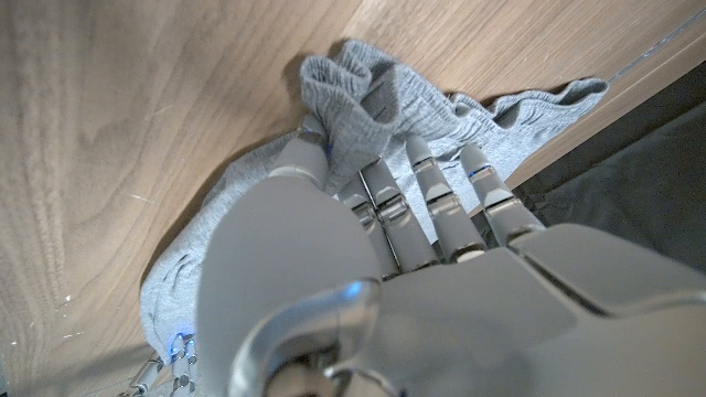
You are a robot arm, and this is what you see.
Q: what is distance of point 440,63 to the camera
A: 16.2 centimetres
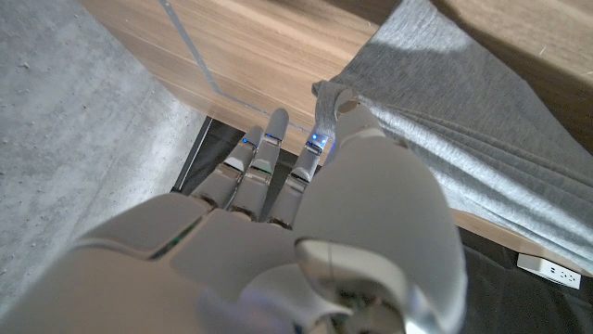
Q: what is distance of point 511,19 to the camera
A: 14.3 centimetres
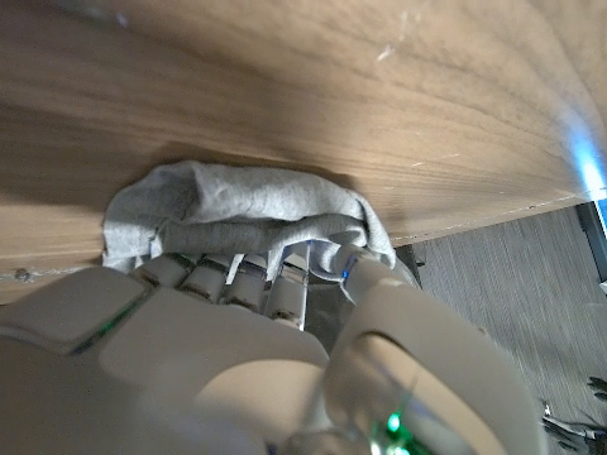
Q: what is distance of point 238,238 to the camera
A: 11.0 centimetres
